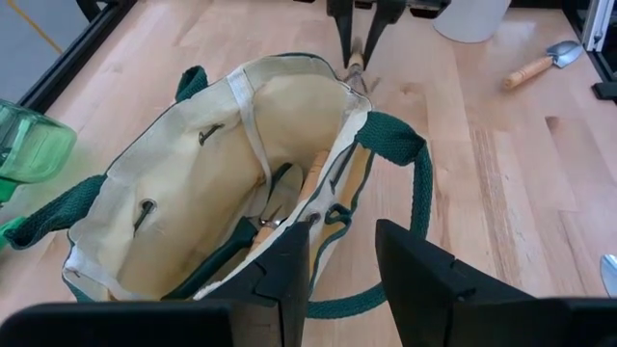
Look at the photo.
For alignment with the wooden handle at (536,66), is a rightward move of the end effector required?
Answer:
Yes
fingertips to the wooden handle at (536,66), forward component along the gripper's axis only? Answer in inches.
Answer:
13.1
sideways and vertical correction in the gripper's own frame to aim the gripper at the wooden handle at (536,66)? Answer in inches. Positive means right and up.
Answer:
(11.2, 2.1)
